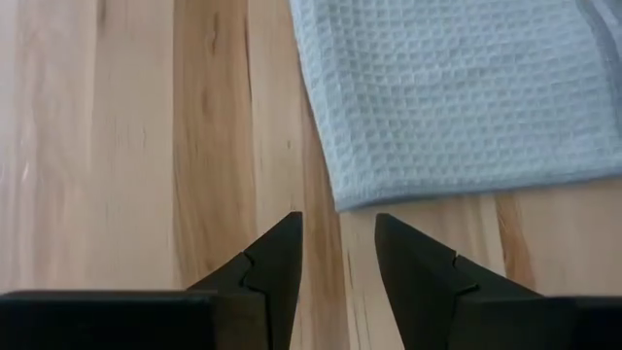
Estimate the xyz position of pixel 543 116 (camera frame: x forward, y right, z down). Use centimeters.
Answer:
(17.7, 13.1, -3.6)

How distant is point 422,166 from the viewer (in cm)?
17.3

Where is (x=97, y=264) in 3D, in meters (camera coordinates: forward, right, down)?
(0.171, -0.118, 0.047)

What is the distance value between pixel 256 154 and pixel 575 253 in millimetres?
197

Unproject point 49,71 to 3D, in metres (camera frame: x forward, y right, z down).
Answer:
(0.195, -0.166, -0.068)

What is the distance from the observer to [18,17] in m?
0.204

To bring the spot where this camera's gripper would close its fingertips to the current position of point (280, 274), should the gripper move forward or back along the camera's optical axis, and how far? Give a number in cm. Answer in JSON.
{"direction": "back", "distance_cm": 4.2}

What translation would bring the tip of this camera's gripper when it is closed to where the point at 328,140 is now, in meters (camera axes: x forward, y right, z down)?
(0.064, -0.002, -0.040)

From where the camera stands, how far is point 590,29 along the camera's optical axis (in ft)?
0.567

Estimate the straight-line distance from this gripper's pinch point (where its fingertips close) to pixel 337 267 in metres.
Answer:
0.075

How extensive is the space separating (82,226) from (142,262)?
0.041 m

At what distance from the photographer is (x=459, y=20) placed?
18.5 centimetres

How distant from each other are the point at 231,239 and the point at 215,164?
4.5 centimetres

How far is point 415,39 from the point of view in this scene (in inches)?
7.24

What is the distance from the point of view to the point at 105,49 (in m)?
0.201

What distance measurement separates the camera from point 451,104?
0.179 m

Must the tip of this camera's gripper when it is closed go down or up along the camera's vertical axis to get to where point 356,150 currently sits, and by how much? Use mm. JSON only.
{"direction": "up", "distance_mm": 35}

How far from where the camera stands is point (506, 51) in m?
0.182

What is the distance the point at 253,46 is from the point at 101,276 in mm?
164

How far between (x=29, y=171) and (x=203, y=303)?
0.210 m

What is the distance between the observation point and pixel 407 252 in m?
0.079

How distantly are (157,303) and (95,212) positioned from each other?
17.8 centimetres
